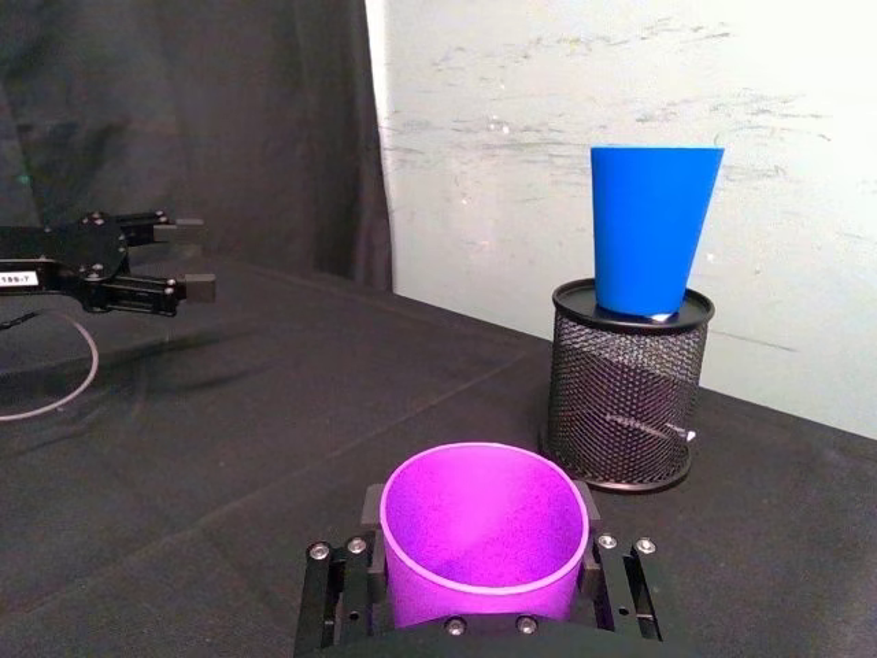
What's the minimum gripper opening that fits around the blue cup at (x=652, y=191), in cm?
It measures about 5.0 cm.
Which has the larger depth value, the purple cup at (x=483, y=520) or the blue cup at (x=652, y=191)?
The blue cup is farther.
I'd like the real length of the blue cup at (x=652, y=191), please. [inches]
I make the blue cup at (x=652, y=191) about 3.3 in.
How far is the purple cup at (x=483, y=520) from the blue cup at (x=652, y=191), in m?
0.172 m
